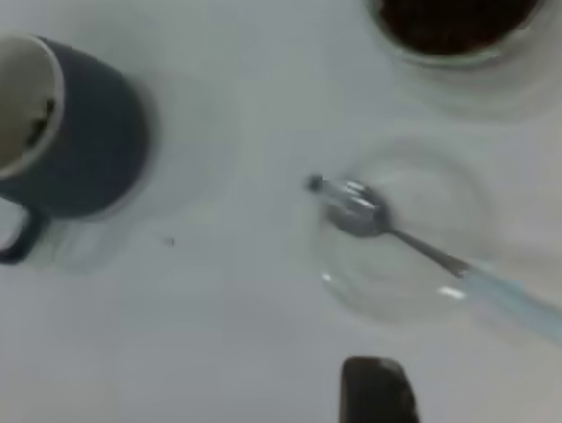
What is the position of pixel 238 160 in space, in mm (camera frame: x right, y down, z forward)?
(-23, -27, 511)

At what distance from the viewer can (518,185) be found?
0.452 metres

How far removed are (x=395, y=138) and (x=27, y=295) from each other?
0.758 feet

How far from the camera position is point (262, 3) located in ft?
1.714

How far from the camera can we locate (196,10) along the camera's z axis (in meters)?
0.539

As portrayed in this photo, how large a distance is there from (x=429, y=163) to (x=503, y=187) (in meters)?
0.037

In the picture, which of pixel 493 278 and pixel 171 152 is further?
pixel 171 152

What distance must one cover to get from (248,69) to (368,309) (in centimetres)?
14.8

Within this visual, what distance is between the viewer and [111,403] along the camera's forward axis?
0.512 m

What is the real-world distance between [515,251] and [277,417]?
140 millimetres

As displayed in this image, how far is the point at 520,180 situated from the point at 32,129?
25.9 centimetres

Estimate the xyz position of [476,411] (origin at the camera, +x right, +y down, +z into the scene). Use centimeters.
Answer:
(8.7, 8.9, 44.3)

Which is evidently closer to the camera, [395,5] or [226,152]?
[395,5]

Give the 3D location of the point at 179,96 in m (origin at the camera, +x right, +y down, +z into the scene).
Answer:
(-0.057, -0.065, 0.533)

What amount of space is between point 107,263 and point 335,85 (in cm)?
16.2

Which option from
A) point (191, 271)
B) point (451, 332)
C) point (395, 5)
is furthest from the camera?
point (191, 271)

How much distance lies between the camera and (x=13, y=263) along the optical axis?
20.57 inches

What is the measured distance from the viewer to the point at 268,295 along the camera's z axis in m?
0.490

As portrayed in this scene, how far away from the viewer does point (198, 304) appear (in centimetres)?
50.4

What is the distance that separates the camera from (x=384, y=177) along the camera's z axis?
0.478 m

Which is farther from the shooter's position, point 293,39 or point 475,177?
point 293,39

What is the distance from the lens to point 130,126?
1.676 feet

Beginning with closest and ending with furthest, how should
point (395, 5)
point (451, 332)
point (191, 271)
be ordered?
1. point (395, 5)
2. point (451, 332)
3. point (191, 271)
